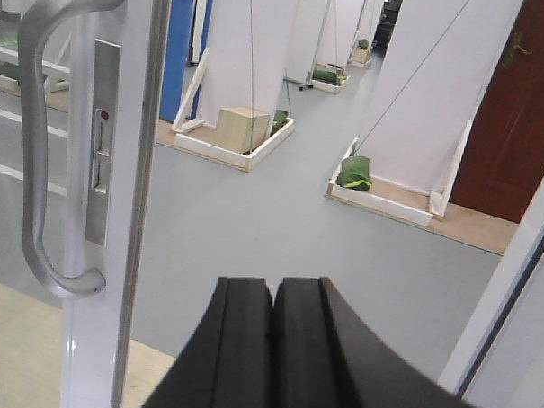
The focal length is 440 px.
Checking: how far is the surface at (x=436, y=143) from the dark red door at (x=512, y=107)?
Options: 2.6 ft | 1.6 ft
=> 1.6 ft
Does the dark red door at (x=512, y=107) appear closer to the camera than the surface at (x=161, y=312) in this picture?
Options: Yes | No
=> No
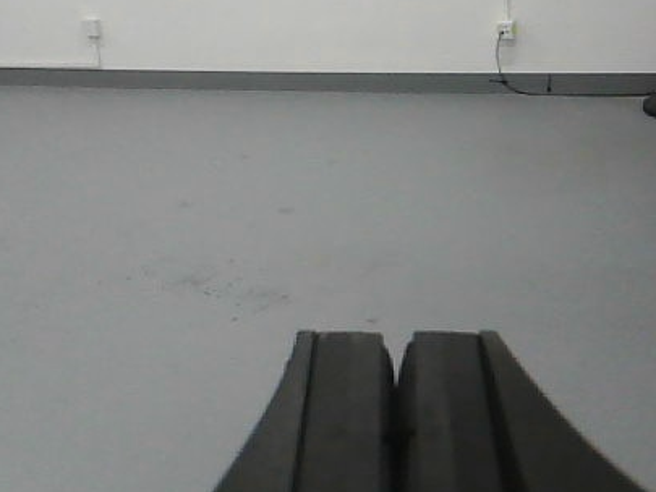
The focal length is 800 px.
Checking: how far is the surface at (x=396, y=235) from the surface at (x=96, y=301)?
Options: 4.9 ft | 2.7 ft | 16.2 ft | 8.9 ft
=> 2.7 ft
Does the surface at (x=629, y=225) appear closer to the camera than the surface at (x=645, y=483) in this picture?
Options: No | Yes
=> No
